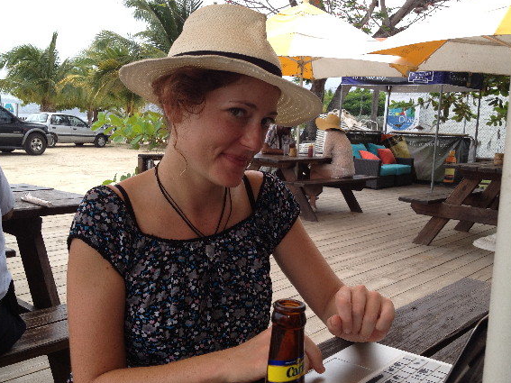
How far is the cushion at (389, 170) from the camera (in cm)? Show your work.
Endpoints: (380, 171), (396, 171)
True span ≈ 34.3 cm
Apparent span = 396 − 380 = 16 px
Focal length ≈ 510 px
Distance from the camera = focal length × true span / apparent span = 510 × 34.3 / 16 = 1093.3 cm
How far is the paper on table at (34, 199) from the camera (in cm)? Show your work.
Endpoints: (22, 195), (51, 206)
True span ≈ 17.6 cm
Apparent span = √((51 − 22)² + (206 − 195)²) = 31 px
Distance from the camera = focal length × true span / apparent span = 510 × 17.6 / 31 = 289.5 cm
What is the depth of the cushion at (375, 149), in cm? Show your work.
Endpoints: (366, 147), (379, 155)
True span ≈ 32.9 cm
Apparent span = √((379 − 366)² + (155 − 147)²) = 15 px
Distance from the camera = focal length × true span / apparent span = 510 × 32.9 / 15 = 1118.6 cm
